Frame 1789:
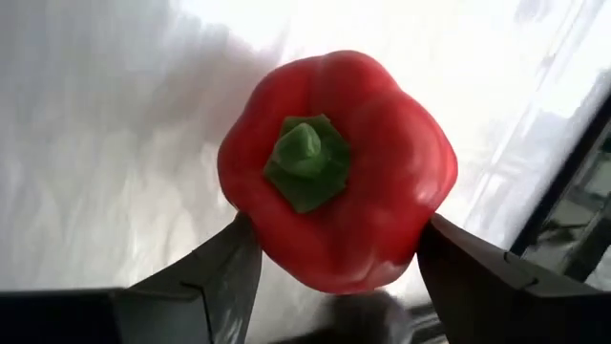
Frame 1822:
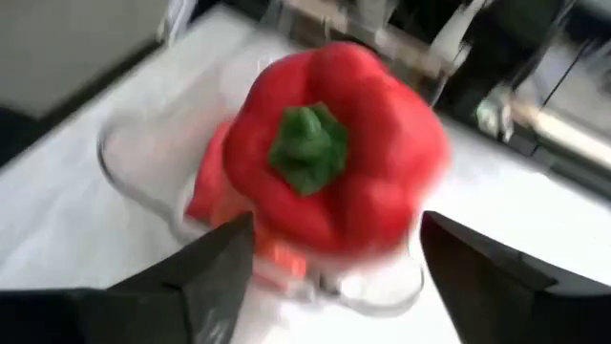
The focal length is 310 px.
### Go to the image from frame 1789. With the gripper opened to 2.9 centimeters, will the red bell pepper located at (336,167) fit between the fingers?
No

